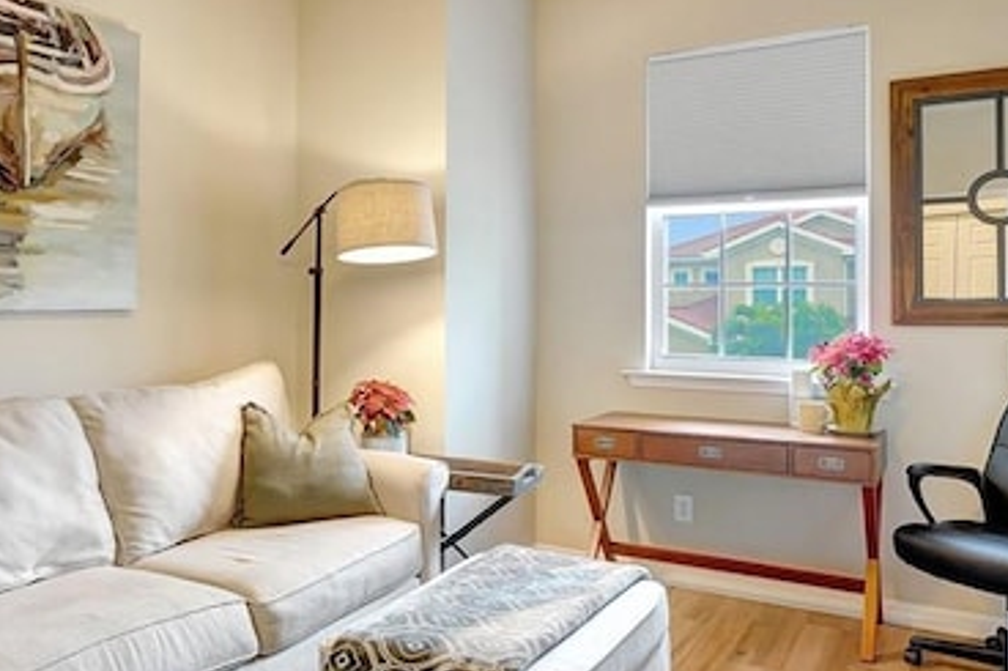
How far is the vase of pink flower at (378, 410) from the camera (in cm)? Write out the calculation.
Edges: (382, 379), (382, 449)
Actual size ≈ 25.5 cm
Size in pixels = 449 - 379 = 70 px
Focal length ≈ 920 px
Distance = focal length · actual size / size in pixels = 920 · 25.5 / 70 = 335.1 cm
